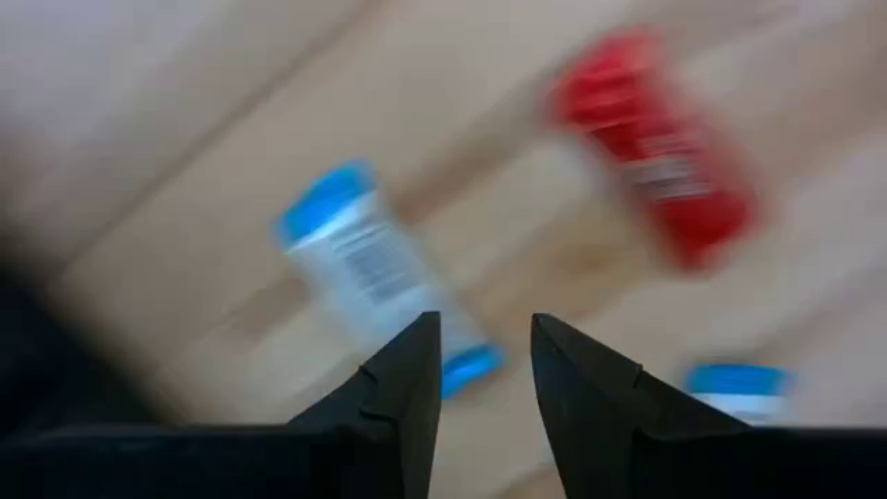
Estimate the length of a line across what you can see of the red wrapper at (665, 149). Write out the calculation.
Actual span ≈ 8.7 cm
Opposite edges: (588, 54), (735, 234)
Span in pixels = √((735 − 588)² + (234 − 54)²) = 232 px
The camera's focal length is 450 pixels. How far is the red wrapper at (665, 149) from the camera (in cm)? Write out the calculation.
Depth = focal length × actual span / span in pixels = 450 × 8.7 / 232 = 16.9 cm
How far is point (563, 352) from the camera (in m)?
0.083
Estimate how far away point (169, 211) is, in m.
0.176
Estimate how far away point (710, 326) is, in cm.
18.2
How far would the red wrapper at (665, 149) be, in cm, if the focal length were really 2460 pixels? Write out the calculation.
Depth = focal length × actual span / span in pixels = 2460 × 8.7 / 232 = 92.2 cm
